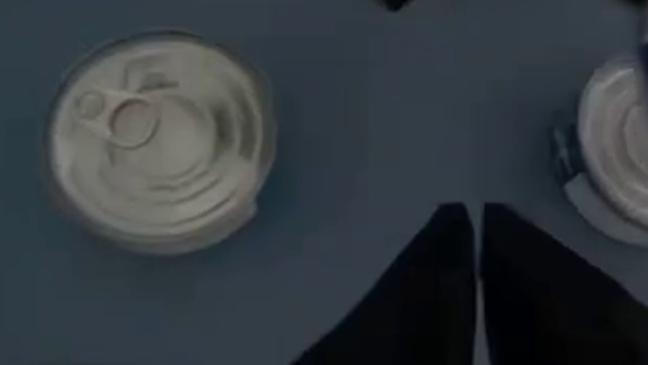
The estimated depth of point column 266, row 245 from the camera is 28.3 cm.
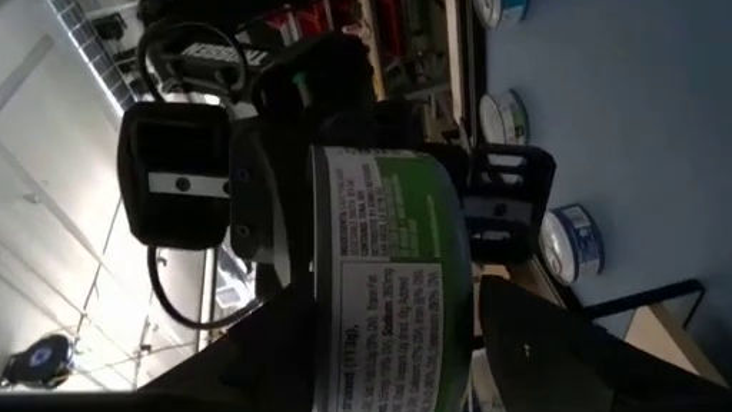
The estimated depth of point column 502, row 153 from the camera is 20.2 cm.
